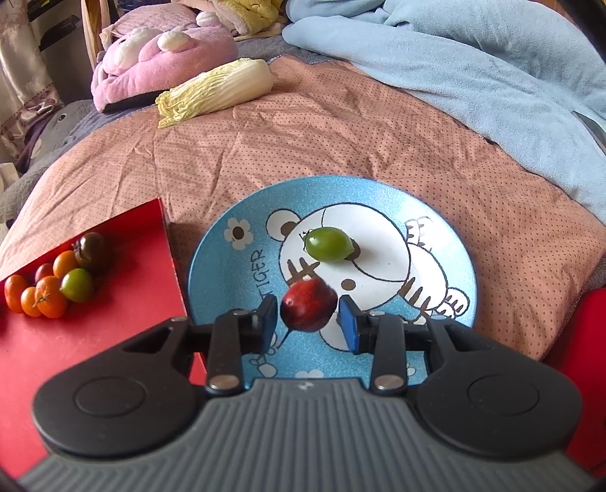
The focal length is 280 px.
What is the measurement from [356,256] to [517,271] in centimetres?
14.9

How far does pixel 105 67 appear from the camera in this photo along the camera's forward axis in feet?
1.557

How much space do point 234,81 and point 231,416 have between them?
18.30 inches

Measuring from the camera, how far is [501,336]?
15.7 centimetres

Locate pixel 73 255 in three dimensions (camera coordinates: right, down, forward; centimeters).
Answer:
(-22.9, 2.2, 20.4)

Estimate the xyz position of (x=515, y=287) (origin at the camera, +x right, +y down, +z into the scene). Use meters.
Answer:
(0.173, 0.045, 0.184)

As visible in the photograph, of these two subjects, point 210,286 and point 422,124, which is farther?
point 422,124

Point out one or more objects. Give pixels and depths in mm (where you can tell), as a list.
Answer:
- dark red tomato [309,310]: 131 mm
- blue cartoon-tiger plate [212,265]: 204 mm
- red tray [114,341]
- green tomato [328,244]: 211 mm

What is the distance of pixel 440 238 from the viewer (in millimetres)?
211

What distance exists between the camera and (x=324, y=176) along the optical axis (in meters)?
0.261

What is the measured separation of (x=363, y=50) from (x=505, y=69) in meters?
0.262

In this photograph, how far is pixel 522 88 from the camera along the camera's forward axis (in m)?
0.294

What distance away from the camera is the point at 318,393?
0.171 feet

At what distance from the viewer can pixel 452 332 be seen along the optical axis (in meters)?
0.081

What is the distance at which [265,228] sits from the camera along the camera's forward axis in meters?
0.248

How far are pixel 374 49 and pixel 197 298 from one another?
1.592 feet

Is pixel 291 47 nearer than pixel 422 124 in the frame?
No
